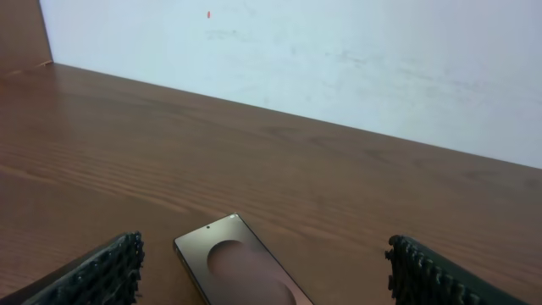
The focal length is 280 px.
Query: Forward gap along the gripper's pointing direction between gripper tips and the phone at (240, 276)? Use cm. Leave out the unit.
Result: 10.8
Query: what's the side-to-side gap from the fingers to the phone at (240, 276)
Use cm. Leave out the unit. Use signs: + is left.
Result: +3.0
